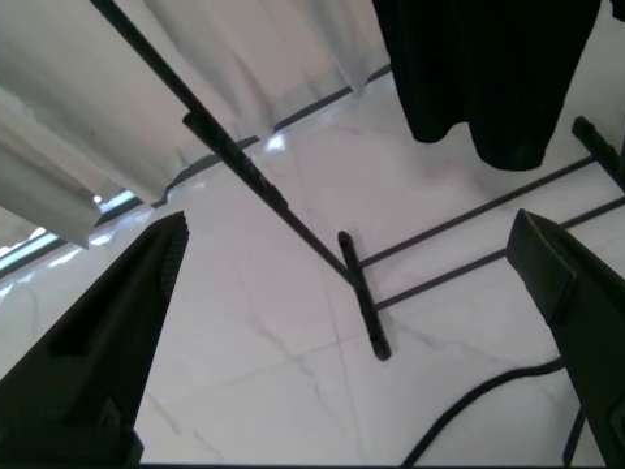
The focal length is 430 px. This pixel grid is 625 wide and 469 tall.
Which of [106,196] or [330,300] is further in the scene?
[106,196]

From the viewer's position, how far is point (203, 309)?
4.661ft

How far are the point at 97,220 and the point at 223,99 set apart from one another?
0.79 m

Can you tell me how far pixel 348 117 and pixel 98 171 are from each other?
38.94 inches

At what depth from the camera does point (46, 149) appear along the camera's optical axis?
151.2 cm

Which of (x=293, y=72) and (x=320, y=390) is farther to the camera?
(x=293, y=72)

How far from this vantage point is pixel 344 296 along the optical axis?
4.010ft

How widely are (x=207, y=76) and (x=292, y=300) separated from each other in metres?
0.81

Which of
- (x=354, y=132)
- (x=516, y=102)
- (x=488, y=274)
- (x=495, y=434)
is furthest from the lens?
(x=354, y=132)

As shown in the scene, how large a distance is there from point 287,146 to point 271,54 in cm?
33.2

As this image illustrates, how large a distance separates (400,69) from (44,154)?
1.41 metres

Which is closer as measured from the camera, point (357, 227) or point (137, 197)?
point (357, 227)

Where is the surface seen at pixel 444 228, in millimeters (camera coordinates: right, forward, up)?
(373, 1179, 16)

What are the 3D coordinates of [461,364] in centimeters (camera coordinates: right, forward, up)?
(36.1, 100.9, -31.3)

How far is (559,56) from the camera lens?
576 millimetres

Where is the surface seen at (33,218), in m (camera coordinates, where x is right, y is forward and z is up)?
(-1.052, 1.581, 0.062)

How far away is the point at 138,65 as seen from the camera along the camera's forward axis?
4.500 feet

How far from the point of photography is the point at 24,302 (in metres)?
1.85

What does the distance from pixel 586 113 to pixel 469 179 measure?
1.164 feet

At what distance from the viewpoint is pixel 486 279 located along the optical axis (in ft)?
3.52

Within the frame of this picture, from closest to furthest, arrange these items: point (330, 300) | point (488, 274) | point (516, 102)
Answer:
1. point (516, 102)
2. point (488, 274)
3. point (330, 300)

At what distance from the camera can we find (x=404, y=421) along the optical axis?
1001 millimetres

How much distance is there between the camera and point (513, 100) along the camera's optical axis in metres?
0.66
